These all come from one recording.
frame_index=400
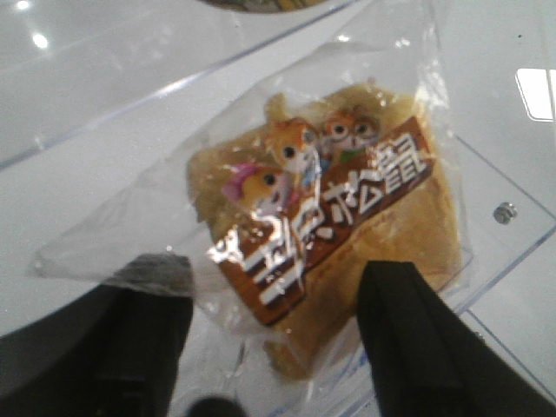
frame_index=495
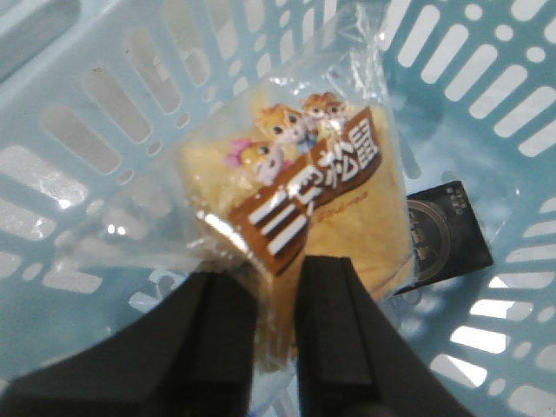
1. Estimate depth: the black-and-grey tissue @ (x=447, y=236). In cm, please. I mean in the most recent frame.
~25 cm
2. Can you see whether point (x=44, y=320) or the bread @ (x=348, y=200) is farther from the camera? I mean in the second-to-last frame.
the bread @ (x=348, y=200)
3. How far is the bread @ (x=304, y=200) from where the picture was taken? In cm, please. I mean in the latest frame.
~11 cm
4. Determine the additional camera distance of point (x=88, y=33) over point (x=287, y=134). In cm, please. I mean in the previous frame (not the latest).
~29 cm
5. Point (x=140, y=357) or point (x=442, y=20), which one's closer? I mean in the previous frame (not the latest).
point (x=140, y=357)
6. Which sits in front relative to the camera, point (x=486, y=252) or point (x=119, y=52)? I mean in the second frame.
point (x=119, y=52)
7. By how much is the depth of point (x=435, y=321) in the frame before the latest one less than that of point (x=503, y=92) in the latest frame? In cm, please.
16 cm
